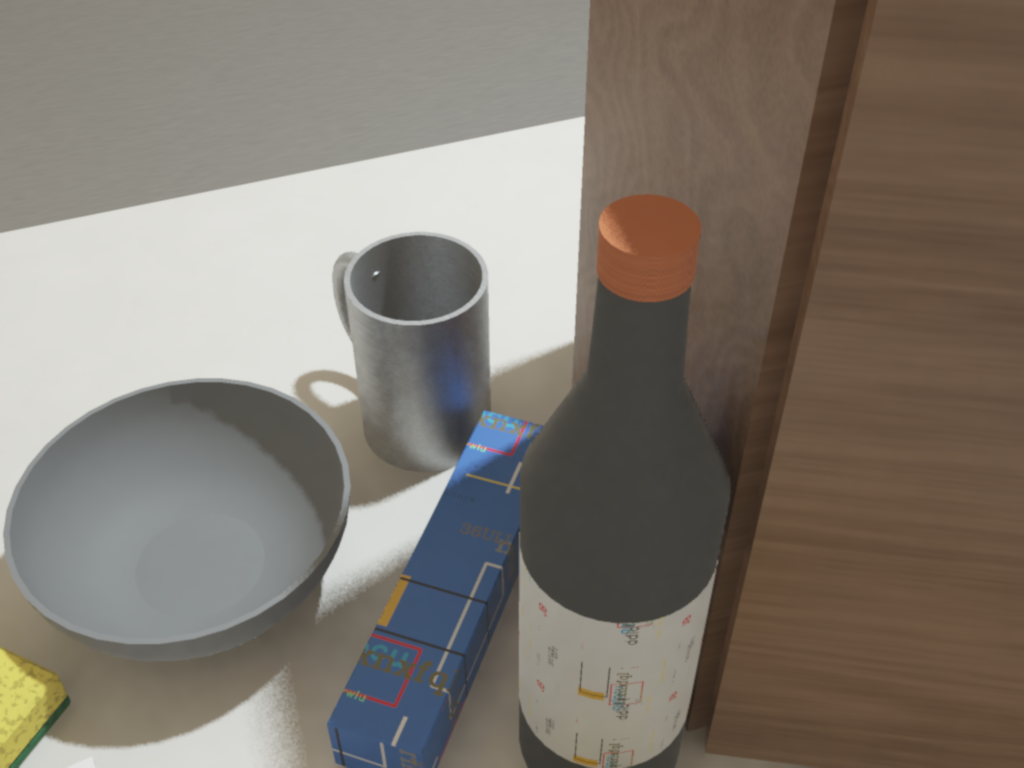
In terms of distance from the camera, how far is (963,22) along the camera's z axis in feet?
0.96

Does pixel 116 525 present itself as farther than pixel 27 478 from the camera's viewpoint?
Yes

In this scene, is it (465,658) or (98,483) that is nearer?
(465,658)

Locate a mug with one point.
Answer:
(417, 361)

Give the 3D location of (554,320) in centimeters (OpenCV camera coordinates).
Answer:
(2.7, -4.1, 77.2)

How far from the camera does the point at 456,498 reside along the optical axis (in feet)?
2.04

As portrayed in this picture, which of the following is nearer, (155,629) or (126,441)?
(155,629)

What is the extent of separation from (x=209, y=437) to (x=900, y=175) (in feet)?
1.46

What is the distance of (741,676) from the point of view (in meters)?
0.51

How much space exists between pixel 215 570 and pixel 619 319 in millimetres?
345

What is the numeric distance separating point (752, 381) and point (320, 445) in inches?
11.64

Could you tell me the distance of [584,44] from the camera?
280.5cm

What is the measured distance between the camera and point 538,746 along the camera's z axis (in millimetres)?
529

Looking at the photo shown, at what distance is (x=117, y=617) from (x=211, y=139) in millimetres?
2076

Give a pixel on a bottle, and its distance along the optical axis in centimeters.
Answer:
[621, 516], 40.3 centimeters

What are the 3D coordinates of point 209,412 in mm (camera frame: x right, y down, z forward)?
(-166, 16, 661)

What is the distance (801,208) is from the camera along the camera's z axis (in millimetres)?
352

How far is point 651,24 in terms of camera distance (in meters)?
0.43

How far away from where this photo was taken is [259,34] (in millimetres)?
2840
